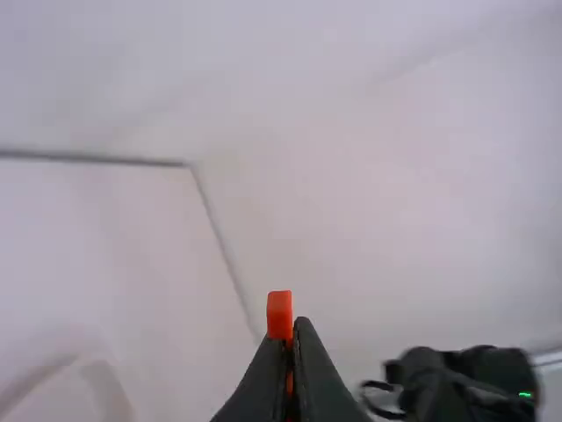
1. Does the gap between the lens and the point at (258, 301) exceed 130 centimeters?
Nope
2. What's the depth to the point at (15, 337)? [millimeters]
Approx. 383 millimeters
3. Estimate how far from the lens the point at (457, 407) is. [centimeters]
Approx. 24 centimeters
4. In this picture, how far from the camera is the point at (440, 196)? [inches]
Approx. 35 inches
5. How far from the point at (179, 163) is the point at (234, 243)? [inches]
Approx. 11 inches
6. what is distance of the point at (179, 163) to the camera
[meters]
Approx. 0.91 meters
